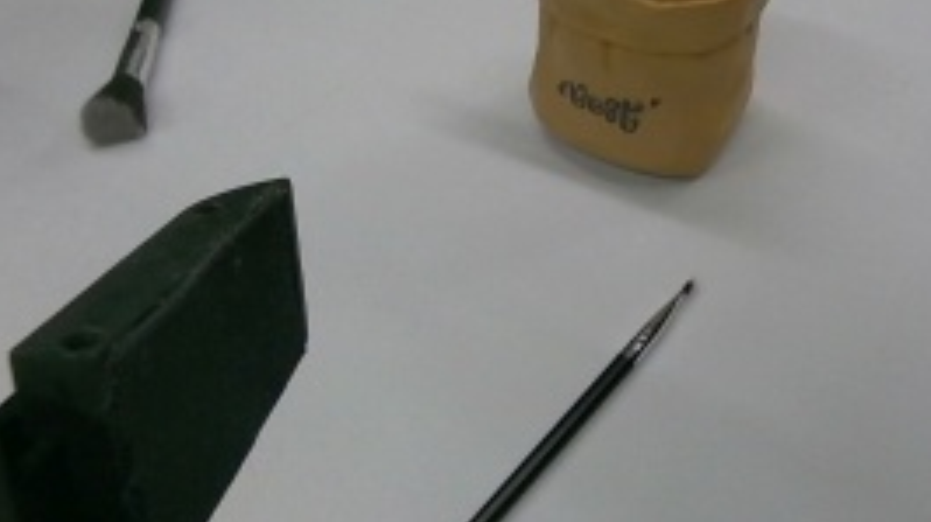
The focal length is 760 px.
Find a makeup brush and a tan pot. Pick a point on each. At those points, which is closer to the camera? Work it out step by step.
Makeup brush: pixel (113, 117), depth ≈ 30.8 cm
Tan pot: pixel (642, 64), depth ≈ 24.3 cm
Comparison: 24.3 < 30.8
Closer: tan pot
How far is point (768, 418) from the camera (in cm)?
21.3
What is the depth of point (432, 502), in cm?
20.2
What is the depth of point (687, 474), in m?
0.203
